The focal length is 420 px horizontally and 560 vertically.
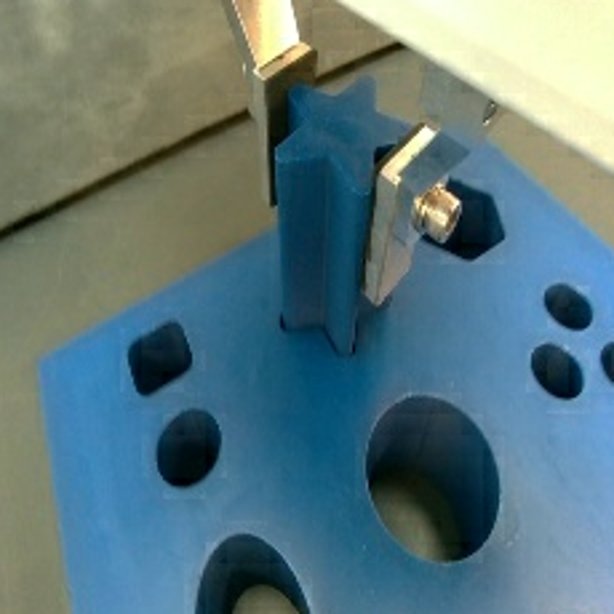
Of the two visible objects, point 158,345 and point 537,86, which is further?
point 158,345

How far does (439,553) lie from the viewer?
0.543 ft

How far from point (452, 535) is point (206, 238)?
7.42 inches

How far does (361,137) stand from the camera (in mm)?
121

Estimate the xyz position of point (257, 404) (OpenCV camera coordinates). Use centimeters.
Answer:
(-1.8, 2.7, 15.5)

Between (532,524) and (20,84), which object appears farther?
(20,84)

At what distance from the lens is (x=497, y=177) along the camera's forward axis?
211 millimetres

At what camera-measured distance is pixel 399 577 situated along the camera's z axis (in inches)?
4.85

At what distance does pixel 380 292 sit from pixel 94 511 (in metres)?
0.108

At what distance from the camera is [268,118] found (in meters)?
0.131

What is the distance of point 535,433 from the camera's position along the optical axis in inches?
5.72

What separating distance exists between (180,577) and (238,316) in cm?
7.8

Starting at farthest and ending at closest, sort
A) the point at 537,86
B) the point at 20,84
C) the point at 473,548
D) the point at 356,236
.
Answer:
the point at 20,84, the point at 473,548, the point at 356,236, the point at 537,86

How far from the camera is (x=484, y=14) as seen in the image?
0.237 feet

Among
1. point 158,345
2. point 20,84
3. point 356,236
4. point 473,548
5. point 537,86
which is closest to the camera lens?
point 537,86

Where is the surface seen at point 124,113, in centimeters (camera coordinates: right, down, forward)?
(-13.0, -10.3, 29.5)

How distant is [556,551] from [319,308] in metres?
0.096

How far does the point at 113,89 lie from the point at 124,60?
18 mm

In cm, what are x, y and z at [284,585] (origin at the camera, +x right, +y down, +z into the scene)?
(-0.8, 7.3, 14.5)

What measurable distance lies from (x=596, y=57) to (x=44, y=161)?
31.2cm

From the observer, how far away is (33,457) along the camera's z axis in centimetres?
19.8

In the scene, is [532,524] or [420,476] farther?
[420,476]

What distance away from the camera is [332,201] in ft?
0.400
